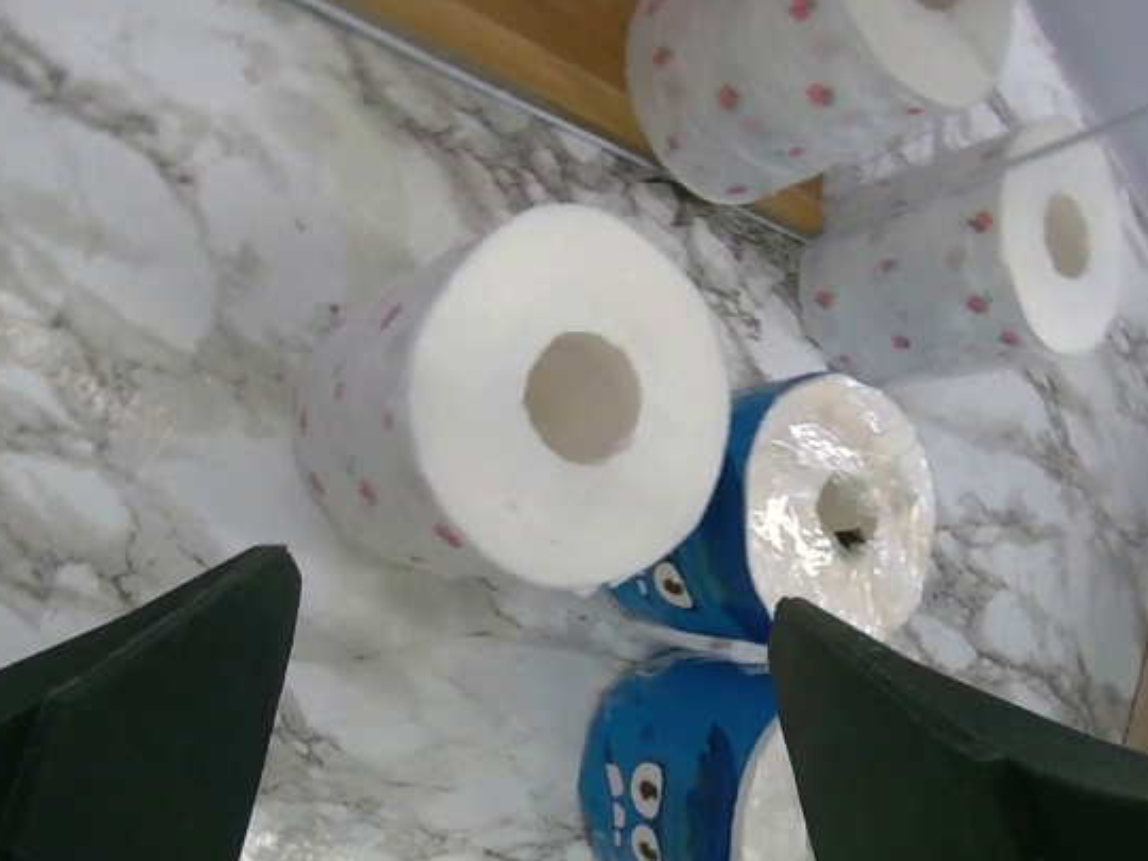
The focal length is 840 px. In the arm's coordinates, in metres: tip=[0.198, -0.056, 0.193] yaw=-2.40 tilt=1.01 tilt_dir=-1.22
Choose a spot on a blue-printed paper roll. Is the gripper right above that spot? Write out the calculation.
Blue-printed paper roll: pixel (821, 504)
Spot straight below the gripper: (276, 577)
Offset right in the image ≈ 0.179 m
Offset up in the image ≈ 0.028 m
Image right, in the arm's axes = (cos(yaw), sin(yaw)) = (cos(-2.40), sin(-2.40)) = (-0.737, -0.675)
Image up, in the arm's axes = (-sin(yaw), cos(yaw)) = (0.675, -0.737)
Move = offset right × image right + offset up × image up = 0.179 × (-0.737, -0.675) + 0.028 × (0.675, -0.737) = (-0.113, -0.141) m
New position = tip + move = (0.198, -0.056) + (-0.113, -0.141) = (0.085, -0.197) m
Length of the move = √((-0.113)² + (-0.141)²) = 0.181 m
Lined up (within 0.02 m)? 0.181 ≥ 0.02, so no
